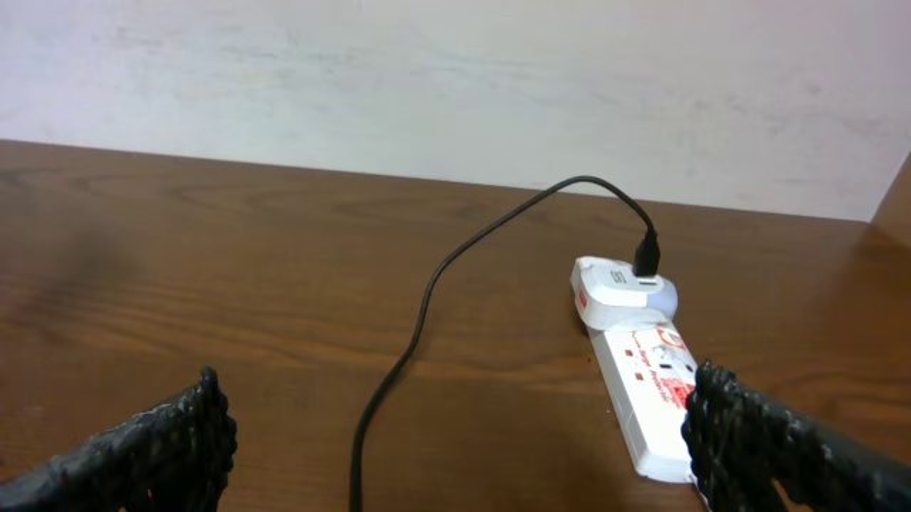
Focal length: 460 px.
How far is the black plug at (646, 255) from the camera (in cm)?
35.0
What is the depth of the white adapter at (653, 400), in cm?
31.1
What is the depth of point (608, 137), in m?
0.58
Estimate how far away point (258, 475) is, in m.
0.25
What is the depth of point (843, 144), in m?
0.58
